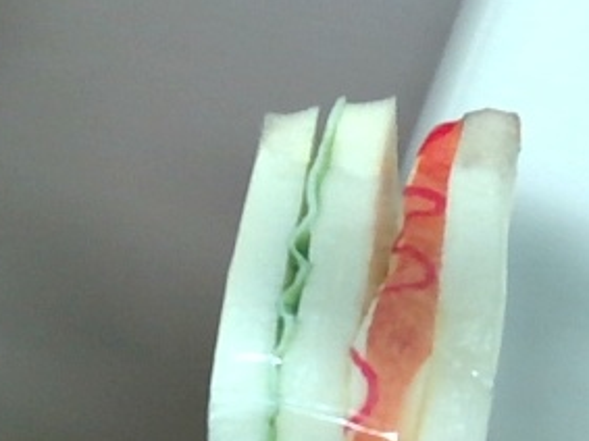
Operator: Compared to the sandwich @ (x=359, y=408), how much farther from the lens is the surface at (x=221, y=40)? A rough figure will do. Use a full sentence.
Robot: From the viewpoint, the surface at (x=221, y=40) is farther than the sandwich @ (x=359, y=408) by approximately 24 cm.
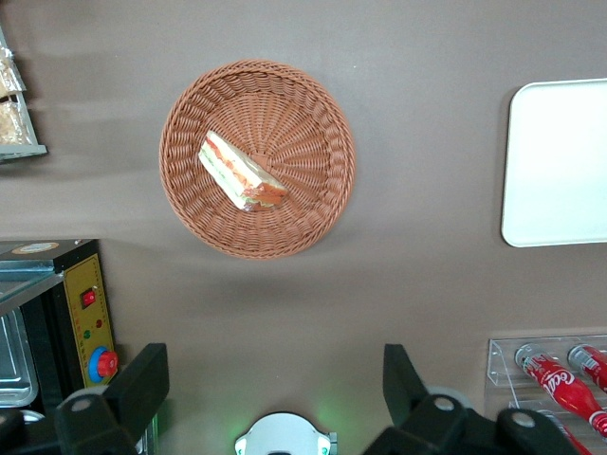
Operator: Compared to the surface at (x=216, y=51), how much farther from the lens is the surface at (x=301, y=286)? A rough figure will do. Use a full sentence.
Robot: From the viewpoint, the surface at (x=301, y=286) is farther than the surface at (x=216, y=51) by approximately 9 cm.
